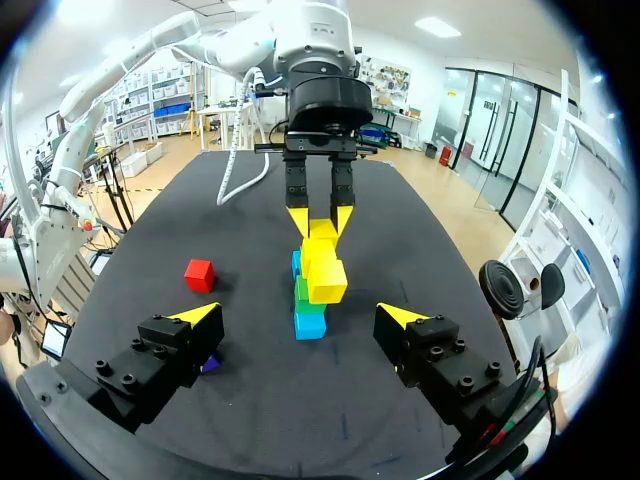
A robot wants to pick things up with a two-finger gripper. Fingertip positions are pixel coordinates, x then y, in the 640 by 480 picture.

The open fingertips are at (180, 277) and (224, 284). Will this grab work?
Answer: Yes

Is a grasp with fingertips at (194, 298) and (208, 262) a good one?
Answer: Yes

